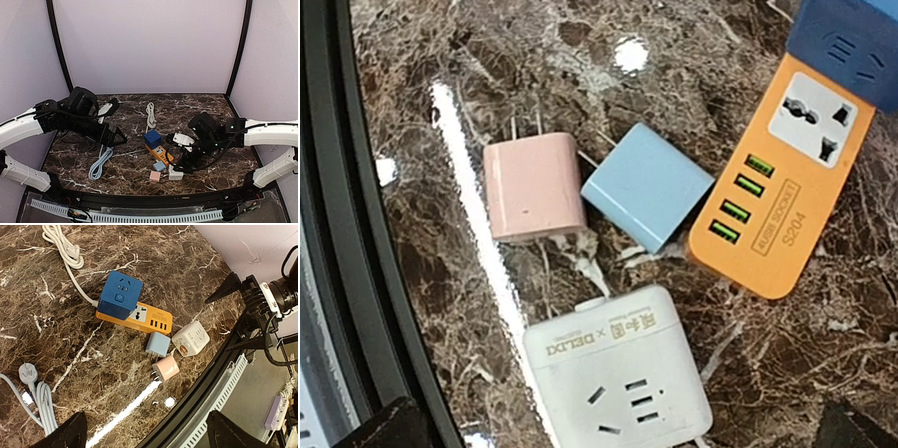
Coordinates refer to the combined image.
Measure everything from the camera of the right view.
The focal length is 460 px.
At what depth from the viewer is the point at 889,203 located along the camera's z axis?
20.2cm

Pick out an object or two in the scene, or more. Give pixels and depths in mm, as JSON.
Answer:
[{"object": "pink plug adapter", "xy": [531, 187], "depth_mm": 196}, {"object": "white cube socket", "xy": [618, 393], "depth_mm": 153}, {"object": "orange power strip", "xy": [783, 176], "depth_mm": 180}, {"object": "light-blue adapter", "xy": [645, 187], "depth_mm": 191}, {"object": "blue cube socket", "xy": [884, 0], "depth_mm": 123}]

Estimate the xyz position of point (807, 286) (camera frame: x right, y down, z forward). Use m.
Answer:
(0.098, 0.030, 0.203)

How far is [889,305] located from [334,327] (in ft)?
0.96

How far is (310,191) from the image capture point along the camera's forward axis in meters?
0.24

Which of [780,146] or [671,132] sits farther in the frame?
[671,132]

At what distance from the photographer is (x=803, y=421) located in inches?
7.73

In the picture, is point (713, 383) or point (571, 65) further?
point (571, 65)

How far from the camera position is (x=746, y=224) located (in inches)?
7.12

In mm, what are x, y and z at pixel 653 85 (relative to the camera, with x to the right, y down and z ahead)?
(27, -69, 223)

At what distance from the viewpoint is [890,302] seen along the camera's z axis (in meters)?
0.20

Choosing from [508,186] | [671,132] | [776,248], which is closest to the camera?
[776,248]

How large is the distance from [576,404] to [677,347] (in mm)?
40

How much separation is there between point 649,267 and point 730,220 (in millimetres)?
49

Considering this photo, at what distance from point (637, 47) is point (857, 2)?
0.12m

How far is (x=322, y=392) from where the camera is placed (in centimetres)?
22.4

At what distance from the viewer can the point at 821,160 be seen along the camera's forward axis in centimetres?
17.9

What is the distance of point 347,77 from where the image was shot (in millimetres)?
246
